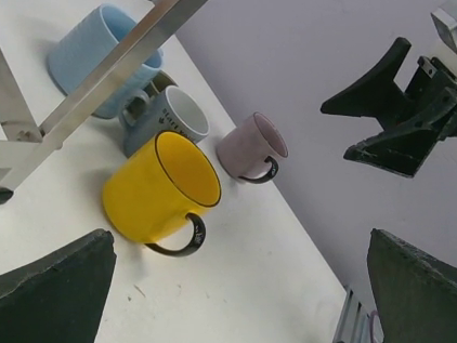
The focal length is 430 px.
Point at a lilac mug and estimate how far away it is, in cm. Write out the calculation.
Position in the image: (255, 144)
Edge pixels: (235, 130), (273, 176)
Apparent size = √((273 - 235)² + (176 - 130)²) = 60 px
Physical size ≈ 9.8 cm
Distance = focal length × physical size / apparent size = 430 × 9.8 / 60 = 70.2 cm
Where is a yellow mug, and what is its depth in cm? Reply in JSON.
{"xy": [166, 186], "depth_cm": 36.9}
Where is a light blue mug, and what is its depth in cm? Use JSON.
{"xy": [93, 38], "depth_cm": 43.2}
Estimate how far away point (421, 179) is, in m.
0.769
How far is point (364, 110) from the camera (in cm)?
51.6
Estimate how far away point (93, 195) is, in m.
0.406
